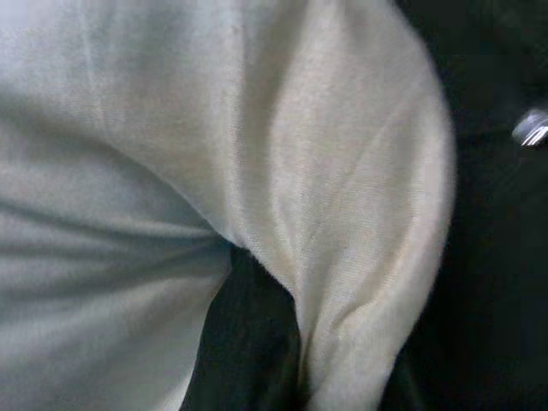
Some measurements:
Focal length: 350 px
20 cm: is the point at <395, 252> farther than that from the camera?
No
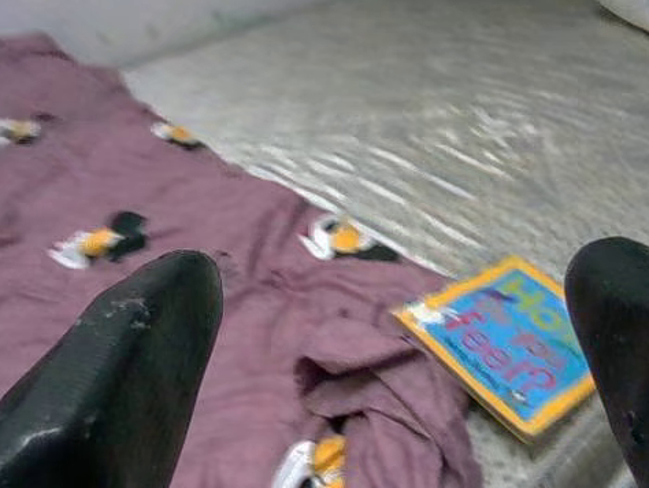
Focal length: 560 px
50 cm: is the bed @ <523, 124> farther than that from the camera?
Yes
